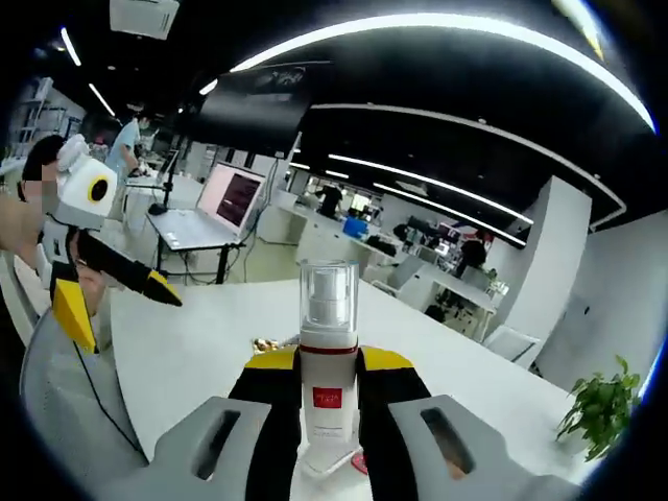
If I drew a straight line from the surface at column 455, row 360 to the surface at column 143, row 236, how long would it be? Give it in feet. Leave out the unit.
7.1
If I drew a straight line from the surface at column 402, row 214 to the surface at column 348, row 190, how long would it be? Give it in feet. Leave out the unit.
5.2
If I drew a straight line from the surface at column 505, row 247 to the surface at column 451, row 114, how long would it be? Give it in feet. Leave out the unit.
14.3
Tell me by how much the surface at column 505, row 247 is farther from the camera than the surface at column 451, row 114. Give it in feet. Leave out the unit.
8.1
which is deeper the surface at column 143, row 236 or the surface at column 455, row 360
surface at column 143, row 236
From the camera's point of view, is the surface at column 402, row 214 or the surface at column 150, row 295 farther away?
surface at column 402, row 214
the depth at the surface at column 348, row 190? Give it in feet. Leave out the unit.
18.6
